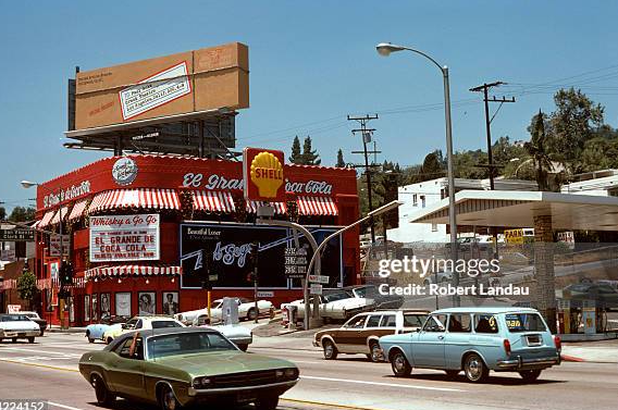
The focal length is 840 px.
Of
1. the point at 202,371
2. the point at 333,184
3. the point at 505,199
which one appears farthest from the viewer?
the point at 333,184

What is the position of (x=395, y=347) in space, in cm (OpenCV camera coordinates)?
(201, 332, 1966)

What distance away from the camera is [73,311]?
61.7 metres

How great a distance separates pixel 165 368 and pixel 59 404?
3.69m

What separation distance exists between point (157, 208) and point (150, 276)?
465cm

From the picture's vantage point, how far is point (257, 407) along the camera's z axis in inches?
531

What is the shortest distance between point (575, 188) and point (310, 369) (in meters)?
62.3

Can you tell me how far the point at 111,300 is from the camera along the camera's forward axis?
57.1 meters

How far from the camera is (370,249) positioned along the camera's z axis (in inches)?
1592

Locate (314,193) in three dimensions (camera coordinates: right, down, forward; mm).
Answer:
(456, -913, 64374)

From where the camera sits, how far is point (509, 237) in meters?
72.9

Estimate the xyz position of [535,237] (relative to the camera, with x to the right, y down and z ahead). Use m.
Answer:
(8.70, 1.25, 32.41)

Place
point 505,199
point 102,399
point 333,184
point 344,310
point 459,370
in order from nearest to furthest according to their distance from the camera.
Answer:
point 102,399 → point 459,370 → point 505,199 → point 344,310 → point 333,184

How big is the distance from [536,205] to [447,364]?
12.7 m

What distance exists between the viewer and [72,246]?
62.9 m

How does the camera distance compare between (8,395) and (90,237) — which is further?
(90,237)

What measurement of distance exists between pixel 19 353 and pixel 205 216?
27946 millimetres

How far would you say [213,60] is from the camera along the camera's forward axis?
62113 millimetres

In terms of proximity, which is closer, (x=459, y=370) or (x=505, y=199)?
(x=459, y=370)

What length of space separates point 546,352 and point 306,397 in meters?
5.53

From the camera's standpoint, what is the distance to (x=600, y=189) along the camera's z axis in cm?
7741

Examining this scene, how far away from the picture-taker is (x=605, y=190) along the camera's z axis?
3040 inches

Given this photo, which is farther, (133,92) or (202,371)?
(133,92)
